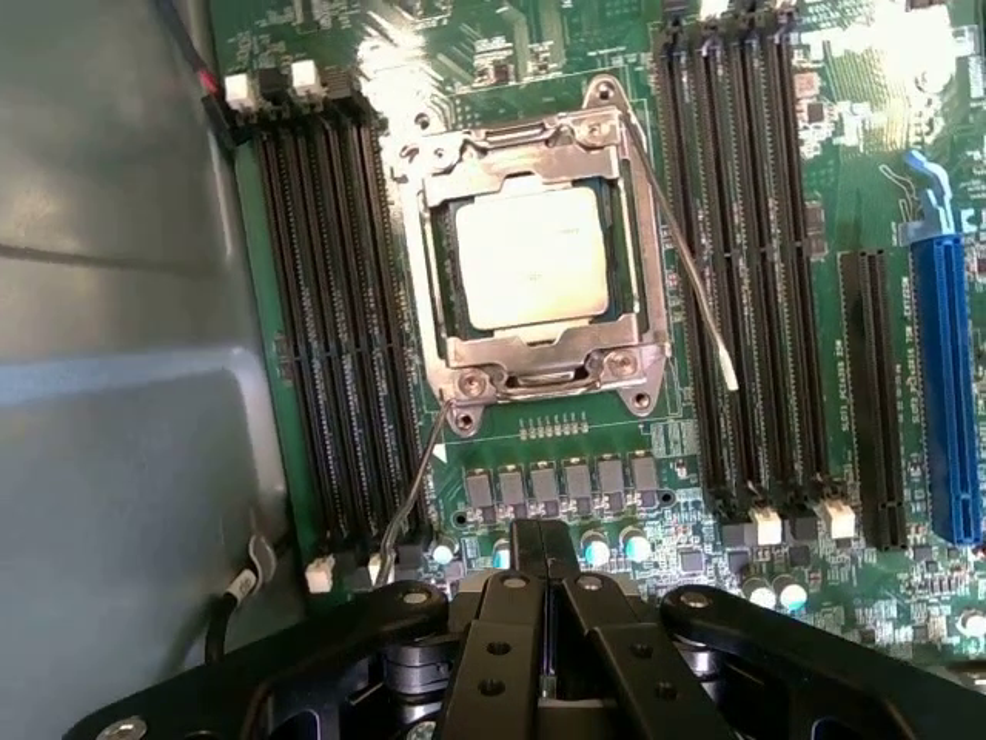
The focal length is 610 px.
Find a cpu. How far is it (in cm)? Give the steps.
Location: (529, 259)
Edge pixels: (461, 266), (605, 249)
Size in the image = sqrt((605 - 461)^2 + (266 - 249)^2) = 145 px
Actual size ≈ 4.3 cm
Distance from the camera = focal length * actual size / size in the image = 610 * 4.3 / 145 = 18.1 cm
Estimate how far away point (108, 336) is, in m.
0.13
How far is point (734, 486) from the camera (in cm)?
18.5
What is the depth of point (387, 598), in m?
0.10
